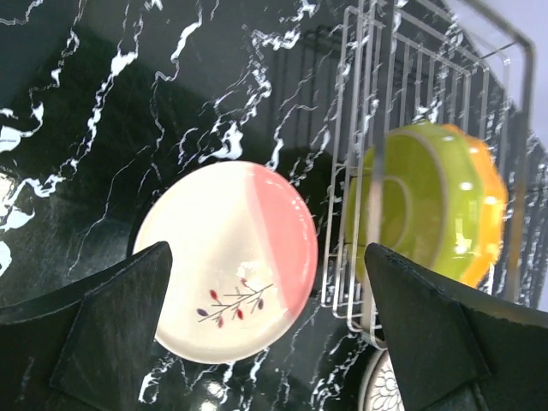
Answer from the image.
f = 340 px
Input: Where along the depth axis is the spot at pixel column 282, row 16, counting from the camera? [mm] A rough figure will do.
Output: 380
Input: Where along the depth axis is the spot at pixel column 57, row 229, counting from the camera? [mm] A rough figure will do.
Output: 273
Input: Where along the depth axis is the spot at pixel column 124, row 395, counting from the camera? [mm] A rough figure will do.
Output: 101
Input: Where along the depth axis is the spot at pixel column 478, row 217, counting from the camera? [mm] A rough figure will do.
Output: 256
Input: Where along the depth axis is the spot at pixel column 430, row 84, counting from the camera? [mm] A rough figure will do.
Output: 534
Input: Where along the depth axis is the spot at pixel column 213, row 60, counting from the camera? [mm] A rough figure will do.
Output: 339
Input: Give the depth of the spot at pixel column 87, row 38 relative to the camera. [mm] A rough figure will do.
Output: 279
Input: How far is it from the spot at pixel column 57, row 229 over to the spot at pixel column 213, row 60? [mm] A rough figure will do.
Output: 215
